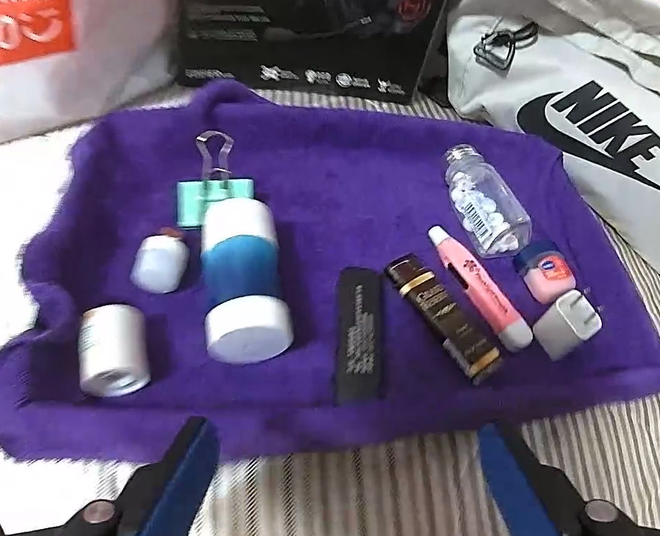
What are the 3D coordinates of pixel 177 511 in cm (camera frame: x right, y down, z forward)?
(-3.4, 5.2, 7.9)

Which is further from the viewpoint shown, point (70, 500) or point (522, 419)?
point (522, 419)

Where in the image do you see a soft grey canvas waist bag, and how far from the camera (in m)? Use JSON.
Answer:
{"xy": [641, 137], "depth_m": 0.259}

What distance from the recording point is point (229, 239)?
0.659ft

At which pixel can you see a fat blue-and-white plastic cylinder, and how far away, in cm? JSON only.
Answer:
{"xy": [244, 279], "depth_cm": 18.9}

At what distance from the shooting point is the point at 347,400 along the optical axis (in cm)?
18.5

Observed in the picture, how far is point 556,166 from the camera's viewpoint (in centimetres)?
29.6

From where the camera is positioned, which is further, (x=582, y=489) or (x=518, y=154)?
(x=518, y=154)

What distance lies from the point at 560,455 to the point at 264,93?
1.146 feet

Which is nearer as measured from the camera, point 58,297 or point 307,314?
point 58,297

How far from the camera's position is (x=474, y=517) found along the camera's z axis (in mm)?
170

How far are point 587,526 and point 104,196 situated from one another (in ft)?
0.878

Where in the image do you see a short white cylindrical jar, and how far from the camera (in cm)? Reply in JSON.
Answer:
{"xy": [113, 351], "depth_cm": 16.5}

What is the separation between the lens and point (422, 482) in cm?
17.9

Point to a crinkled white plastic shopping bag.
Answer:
(23, 9)

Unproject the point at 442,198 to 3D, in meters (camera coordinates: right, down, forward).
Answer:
(0.077, -0.049, 0.292)

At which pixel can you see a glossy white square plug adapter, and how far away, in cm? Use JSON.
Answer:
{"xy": [567, 323], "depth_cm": 20.9}

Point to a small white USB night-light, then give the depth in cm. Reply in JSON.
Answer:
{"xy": [159, 263], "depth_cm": 20.5}

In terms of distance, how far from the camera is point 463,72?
34.4 cm

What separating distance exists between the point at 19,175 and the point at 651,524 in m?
0.484

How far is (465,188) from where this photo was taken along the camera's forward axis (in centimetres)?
27.3

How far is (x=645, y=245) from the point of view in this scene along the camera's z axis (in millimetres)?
298

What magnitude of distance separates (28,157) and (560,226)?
40.7 centimetres
